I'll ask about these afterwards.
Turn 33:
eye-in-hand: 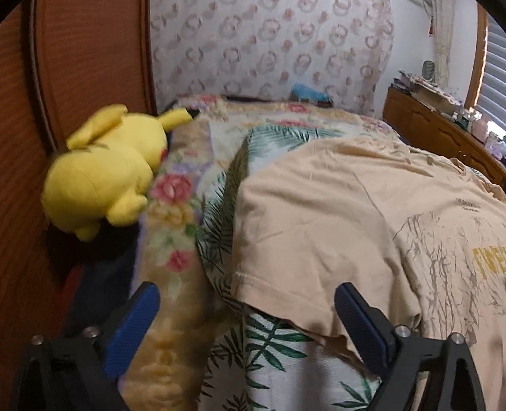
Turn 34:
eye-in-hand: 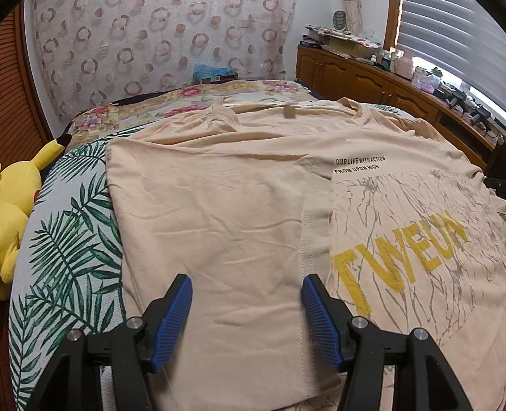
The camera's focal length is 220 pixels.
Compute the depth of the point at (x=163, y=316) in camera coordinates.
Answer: 7.5cm
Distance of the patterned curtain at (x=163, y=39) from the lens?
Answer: 131.6cm
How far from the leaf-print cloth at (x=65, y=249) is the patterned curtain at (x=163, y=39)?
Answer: 191.0cm
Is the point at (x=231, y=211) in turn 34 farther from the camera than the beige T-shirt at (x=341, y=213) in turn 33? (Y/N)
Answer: N
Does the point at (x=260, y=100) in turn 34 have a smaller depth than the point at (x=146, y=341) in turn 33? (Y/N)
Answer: N
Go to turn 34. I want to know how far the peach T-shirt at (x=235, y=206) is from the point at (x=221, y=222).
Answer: 1.8cm
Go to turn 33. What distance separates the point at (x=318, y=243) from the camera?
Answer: 16.1cm
